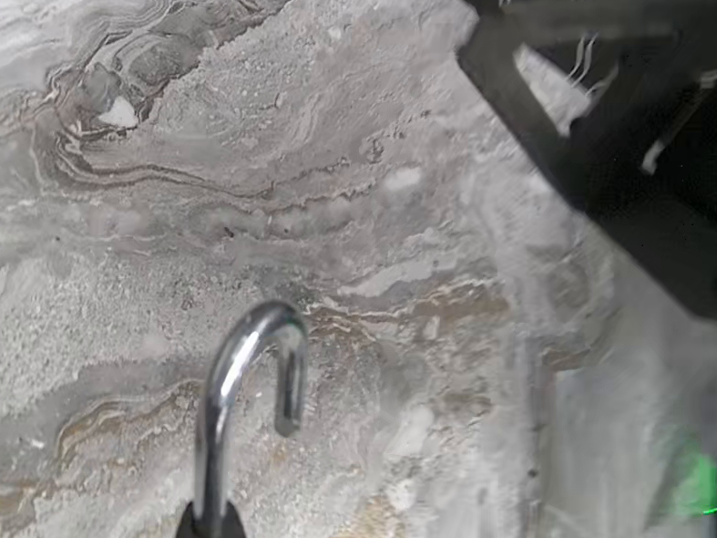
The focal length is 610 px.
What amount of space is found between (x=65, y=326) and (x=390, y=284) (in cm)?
18.1

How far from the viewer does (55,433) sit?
229mm

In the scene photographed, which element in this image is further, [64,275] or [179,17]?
[179,17]

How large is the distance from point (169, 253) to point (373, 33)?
0.244m

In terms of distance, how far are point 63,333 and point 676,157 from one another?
0.232m

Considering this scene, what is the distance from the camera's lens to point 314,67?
0.411 metres

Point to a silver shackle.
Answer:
(255, 399)

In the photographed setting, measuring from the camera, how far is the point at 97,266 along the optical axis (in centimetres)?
27.0

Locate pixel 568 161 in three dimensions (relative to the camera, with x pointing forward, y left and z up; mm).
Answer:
(203, -59, 30)

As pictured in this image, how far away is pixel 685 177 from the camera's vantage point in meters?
0.206

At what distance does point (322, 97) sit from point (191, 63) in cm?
8.7

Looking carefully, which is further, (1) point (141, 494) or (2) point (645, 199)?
(1) point (141, 494)

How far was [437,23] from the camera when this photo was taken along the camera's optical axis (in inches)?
19.74

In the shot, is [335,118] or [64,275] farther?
[335,118]

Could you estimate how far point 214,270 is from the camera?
0.303 m

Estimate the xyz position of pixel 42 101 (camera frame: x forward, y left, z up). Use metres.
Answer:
(0.294, 0.165, 0.082)

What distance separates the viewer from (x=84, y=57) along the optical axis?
320 millimetres

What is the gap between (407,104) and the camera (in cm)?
44.0
